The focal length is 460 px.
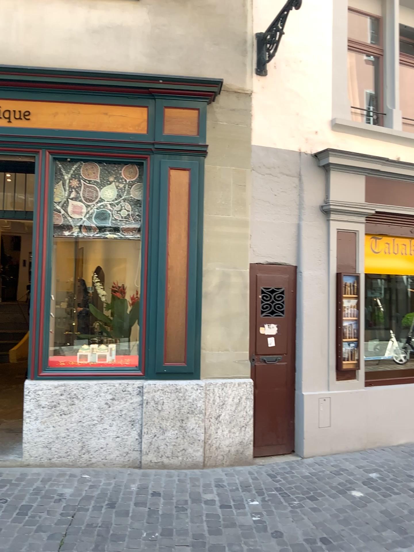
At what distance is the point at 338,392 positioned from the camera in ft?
15.6

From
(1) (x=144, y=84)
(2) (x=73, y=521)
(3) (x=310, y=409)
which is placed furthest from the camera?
(3) (x=310, y=409)

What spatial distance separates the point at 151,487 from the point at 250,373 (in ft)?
4.50

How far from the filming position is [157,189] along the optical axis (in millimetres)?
4312

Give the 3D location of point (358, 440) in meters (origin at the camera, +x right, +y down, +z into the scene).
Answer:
(1.57, 1.73, 4.80)

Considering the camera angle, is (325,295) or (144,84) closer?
(144,84)

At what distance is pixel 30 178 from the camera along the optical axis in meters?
4.32

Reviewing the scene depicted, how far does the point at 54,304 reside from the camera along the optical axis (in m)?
4.53

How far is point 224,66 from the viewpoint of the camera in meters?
4.52

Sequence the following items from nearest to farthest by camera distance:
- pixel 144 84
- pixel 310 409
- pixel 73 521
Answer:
1. pixel 73 521
2. pixel 144 84
3. pixel 310 409

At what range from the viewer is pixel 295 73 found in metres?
4.82

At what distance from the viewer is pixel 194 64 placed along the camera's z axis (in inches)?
175

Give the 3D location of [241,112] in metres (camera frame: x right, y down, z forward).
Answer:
(0.33, -1.62, 4.59)

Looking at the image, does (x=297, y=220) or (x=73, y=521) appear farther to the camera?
(x=297, y=220)

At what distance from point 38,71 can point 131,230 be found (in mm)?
1620

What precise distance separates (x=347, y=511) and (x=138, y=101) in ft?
12.8

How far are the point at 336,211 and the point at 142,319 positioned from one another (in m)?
2.29

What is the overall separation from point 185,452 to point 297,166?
9.92 feet

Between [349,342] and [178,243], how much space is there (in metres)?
2.10

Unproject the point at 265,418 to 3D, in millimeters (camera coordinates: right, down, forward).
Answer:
(570, 1431, 4578)

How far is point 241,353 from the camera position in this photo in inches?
173

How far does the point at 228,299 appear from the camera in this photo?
4.41 meters

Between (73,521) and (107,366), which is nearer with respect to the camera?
(73,521)
